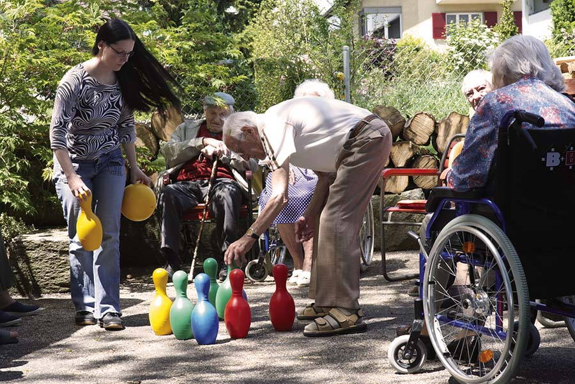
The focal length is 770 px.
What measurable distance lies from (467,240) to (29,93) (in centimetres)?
367

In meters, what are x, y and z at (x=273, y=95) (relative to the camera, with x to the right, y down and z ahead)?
(-0.17, -1.12, 8.98)

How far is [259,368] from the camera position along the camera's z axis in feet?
10.6

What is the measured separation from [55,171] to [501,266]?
264cm

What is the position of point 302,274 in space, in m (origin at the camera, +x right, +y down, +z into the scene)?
(0.11, 0.59, 5.55)

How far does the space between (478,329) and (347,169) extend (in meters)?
1.21

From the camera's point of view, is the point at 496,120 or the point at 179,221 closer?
the point at 496,120

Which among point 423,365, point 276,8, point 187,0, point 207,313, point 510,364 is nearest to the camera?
point 510,364

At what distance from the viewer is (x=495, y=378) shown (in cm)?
255

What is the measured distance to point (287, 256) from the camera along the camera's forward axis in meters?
6.95

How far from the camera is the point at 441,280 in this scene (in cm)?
314

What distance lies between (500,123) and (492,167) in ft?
0.54

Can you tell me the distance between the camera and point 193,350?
3641 millimetres

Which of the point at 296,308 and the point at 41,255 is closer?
the point at 296,308

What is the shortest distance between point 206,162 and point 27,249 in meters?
1.50

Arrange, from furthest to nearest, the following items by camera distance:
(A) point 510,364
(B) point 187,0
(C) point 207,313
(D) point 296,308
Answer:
(B) point 187,0 → (D) point 296,308 → (C) point 207,313 → (A) point 510,364

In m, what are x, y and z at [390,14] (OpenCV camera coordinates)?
(3.53, -6.10, 26.64)

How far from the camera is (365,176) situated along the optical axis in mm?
3764

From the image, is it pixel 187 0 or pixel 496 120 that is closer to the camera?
pixel 496 120

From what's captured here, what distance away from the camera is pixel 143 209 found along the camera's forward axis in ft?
14.5

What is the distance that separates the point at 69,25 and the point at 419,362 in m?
3.88

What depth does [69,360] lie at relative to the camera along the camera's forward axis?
11.7 feet

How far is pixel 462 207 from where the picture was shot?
2916 millimetres
